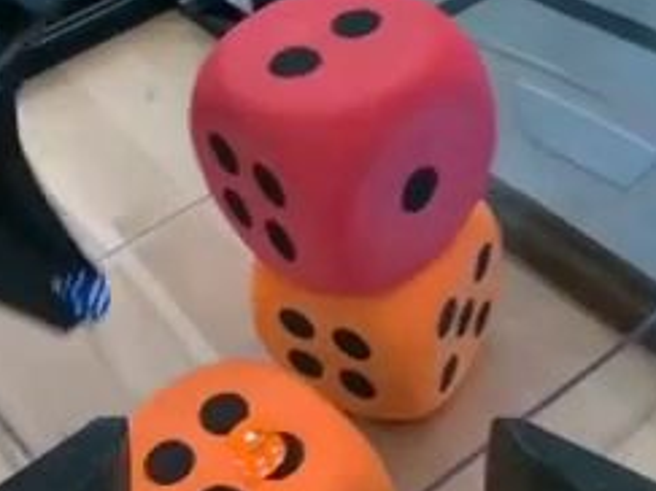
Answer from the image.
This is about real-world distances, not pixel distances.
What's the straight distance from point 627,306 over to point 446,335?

~9.9 cm

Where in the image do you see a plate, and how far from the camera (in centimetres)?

no plate in this image

